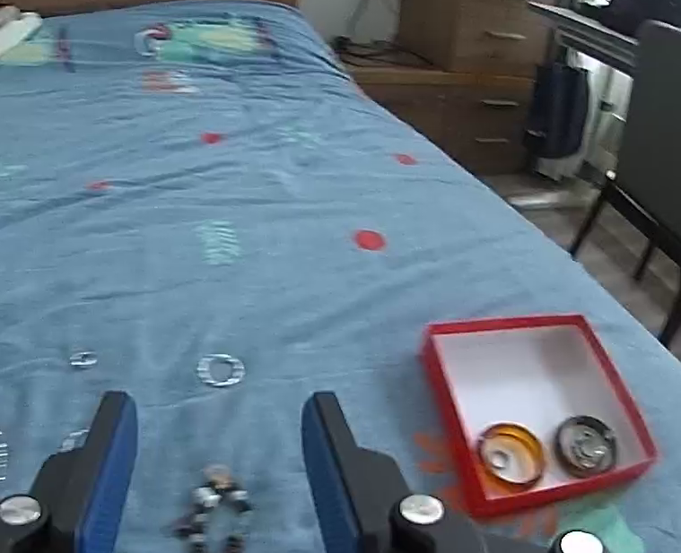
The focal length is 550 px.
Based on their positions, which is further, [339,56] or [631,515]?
[339,56]

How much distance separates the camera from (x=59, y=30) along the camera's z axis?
50.39 inches

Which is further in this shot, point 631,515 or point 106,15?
point 106,15

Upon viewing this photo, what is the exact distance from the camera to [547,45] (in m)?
1.94

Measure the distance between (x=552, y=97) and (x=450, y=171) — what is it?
1.04m

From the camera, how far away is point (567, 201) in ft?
6.83

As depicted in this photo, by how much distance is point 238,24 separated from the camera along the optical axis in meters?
1.43

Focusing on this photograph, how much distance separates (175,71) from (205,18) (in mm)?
277

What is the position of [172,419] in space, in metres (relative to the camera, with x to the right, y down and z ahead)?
(-0.145, 0.129, 0.461)

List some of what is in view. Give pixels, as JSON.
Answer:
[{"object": "beaded bracelet", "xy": [215, 520]}, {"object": "amber bangle", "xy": [509, 453]}, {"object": "dark bangle", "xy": [588, 445]}]

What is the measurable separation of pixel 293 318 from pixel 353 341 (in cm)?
7.0

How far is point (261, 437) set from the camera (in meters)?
0.46

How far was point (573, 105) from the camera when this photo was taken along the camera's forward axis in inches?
71.31

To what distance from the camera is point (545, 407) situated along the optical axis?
544 mm

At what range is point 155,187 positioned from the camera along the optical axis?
2.587 ft

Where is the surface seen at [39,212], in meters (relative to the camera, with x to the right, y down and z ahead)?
(-0.417, -0.090, 0.685)

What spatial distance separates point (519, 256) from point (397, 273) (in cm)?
20.5

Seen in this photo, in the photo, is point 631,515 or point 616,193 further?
point 616,193
